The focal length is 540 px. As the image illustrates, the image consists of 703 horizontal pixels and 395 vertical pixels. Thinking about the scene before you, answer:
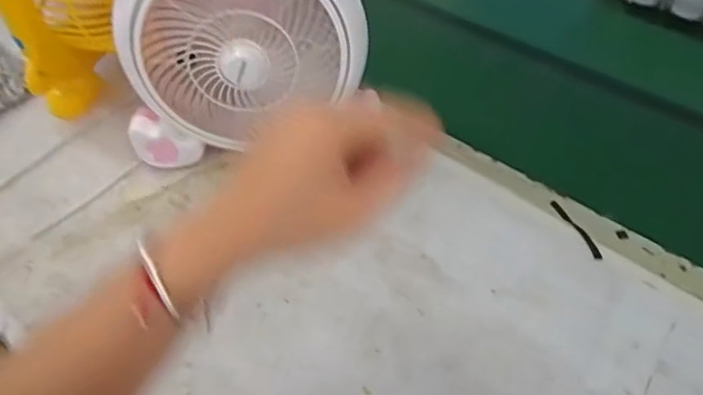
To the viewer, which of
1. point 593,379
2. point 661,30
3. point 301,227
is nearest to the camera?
point 301,227

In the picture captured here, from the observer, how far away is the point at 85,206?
1.736 ft

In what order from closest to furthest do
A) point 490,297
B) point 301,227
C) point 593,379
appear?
point 301,227 < point 593,379 < point 490,297

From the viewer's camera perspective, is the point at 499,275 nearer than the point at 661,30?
Yes

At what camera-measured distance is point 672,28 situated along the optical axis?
76.0cm

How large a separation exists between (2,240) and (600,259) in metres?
0.55

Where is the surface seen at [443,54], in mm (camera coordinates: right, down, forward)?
(142, -223, 833)

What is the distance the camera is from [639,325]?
439 millimetres

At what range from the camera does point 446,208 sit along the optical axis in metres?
0.51

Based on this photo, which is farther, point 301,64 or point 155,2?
point 301,64

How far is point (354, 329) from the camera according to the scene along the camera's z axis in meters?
0.44

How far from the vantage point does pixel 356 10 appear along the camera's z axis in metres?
0.48

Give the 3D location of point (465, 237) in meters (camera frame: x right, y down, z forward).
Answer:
(0.104, 0.037, 0.492)

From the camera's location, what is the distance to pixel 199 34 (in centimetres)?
45.5

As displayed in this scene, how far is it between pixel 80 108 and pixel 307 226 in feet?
1.62

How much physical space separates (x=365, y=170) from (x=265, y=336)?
0.712 ft

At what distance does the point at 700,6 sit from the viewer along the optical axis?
0.72 m

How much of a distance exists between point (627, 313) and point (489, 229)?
0.13 m

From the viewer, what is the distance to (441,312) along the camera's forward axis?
1.476ft

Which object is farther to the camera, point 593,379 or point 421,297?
point 421,297

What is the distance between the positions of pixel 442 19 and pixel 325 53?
39.4cm

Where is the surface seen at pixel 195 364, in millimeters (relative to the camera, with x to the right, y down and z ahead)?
(-123, 132, 423)

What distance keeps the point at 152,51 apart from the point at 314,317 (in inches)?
10.58
